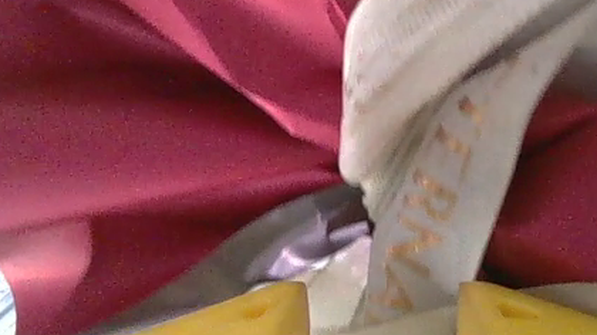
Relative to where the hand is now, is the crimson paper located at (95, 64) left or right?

Left.

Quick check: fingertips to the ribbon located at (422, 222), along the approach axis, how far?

~11 mm.

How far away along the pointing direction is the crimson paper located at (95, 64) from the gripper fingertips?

~53 mm.

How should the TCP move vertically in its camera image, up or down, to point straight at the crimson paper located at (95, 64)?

Up.

